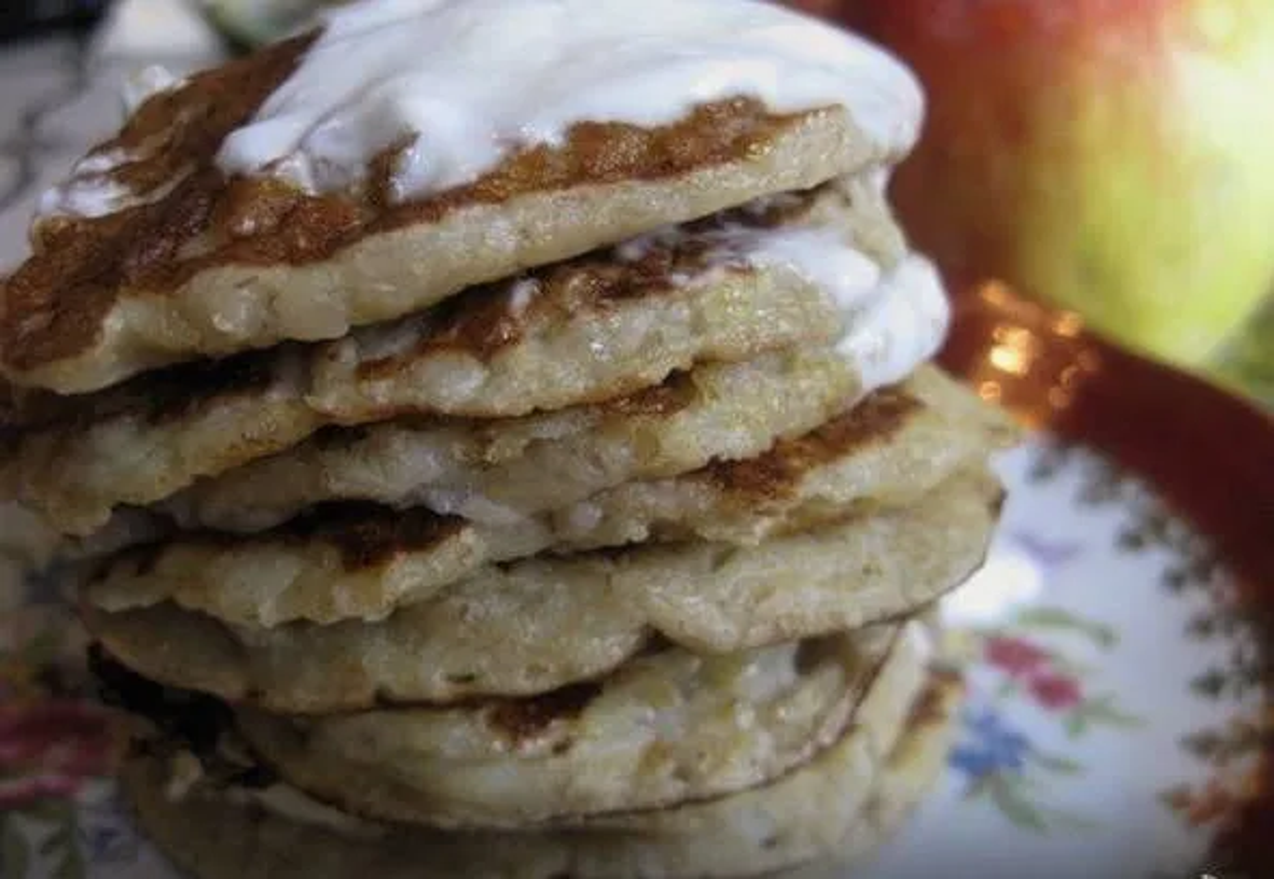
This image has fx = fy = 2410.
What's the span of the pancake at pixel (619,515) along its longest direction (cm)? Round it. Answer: Approx. 9 cm.
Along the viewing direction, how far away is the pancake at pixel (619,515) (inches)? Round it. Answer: Approx. 9 in.
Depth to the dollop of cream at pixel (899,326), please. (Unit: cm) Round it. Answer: Approx. 24 cm.
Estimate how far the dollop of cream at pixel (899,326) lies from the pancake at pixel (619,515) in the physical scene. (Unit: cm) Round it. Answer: Approx. 4 cm.
